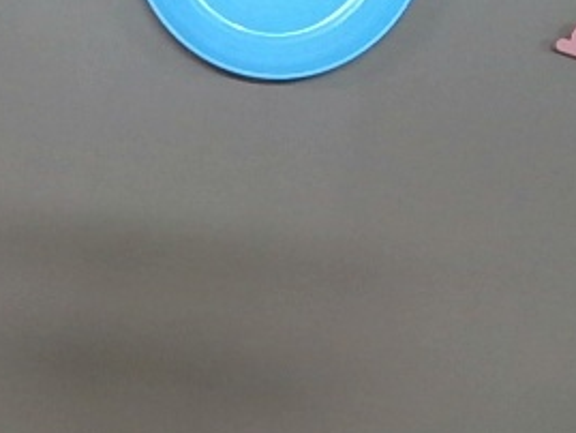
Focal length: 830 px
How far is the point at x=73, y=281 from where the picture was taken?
roughly 595mm

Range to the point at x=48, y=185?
roughly 579mm

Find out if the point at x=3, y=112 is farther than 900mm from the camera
nope

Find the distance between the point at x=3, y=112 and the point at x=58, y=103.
roughly 40mm

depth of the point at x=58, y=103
roughly 568mm

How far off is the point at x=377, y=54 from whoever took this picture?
roughly 590mm

